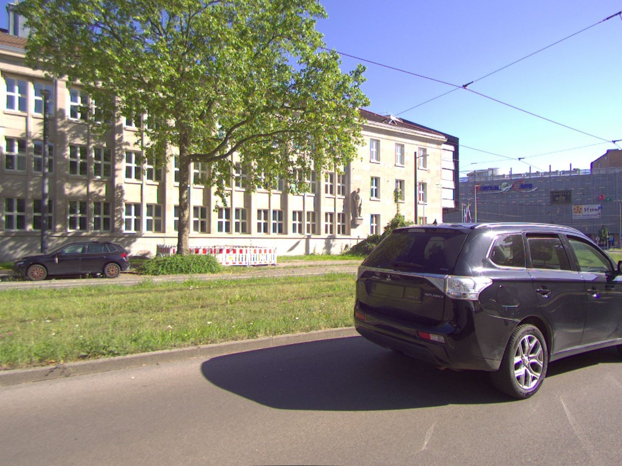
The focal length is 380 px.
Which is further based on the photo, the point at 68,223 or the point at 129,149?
the point at 129,149

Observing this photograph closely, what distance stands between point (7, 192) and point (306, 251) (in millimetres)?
20128

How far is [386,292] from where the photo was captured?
3.39 m

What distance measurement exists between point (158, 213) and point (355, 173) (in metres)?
18.1

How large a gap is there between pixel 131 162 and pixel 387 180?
23350mm

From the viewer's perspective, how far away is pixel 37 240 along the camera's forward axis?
75.3ft

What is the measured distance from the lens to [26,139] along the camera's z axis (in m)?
23.0

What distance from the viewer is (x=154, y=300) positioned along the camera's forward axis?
7.52 metres

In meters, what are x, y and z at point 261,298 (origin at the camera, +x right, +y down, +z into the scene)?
(-1.07, 1.35, 8.19)

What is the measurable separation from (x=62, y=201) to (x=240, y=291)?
20.9m

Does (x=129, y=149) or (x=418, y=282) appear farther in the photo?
(x=129, y=149)

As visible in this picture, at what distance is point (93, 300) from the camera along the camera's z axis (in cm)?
730

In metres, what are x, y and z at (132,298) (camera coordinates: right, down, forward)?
(-3.64, 1.29, 7.71)

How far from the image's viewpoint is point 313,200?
112ft

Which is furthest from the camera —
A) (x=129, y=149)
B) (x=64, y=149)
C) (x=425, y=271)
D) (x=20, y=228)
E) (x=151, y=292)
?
(x=129, y=149)

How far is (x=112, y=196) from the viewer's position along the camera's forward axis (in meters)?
25.3

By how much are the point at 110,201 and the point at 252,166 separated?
9928mm

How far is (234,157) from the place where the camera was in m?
30.1

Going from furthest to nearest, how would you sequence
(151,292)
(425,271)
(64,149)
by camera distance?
(64,149), (151,292), (425,271)

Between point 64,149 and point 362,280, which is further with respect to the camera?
point 64,149

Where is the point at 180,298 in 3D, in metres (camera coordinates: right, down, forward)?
(-2.72, 1.32, 7.88)

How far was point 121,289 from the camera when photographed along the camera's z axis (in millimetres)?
9706

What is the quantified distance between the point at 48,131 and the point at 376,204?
27014 mm
